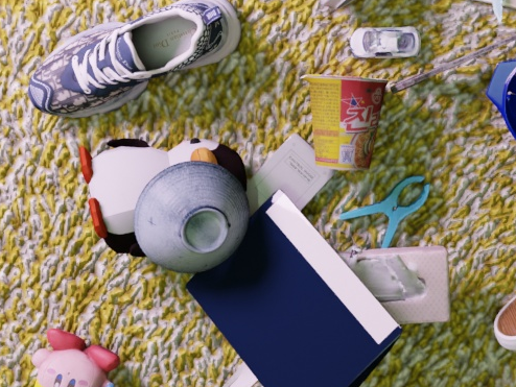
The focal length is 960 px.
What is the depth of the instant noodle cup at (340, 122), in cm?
116.8
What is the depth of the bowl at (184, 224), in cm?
109.3
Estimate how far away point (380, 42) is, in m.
1.181
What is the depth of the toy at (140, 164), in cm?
117.1
